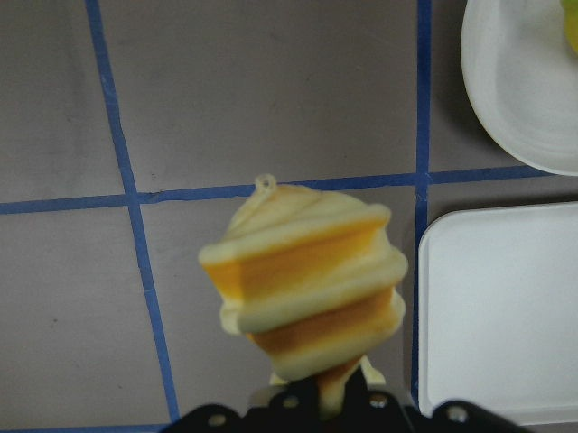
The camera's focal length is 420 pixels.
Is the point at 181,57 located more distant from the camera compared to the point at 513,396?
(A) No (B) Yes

A

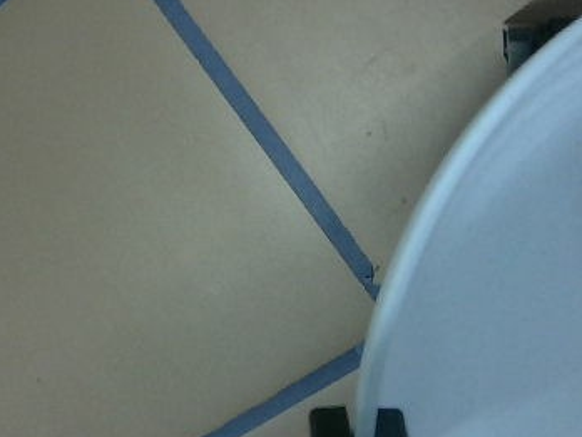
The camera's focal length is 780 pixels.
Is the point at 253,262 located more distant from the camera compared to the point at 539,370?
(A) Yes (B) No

A

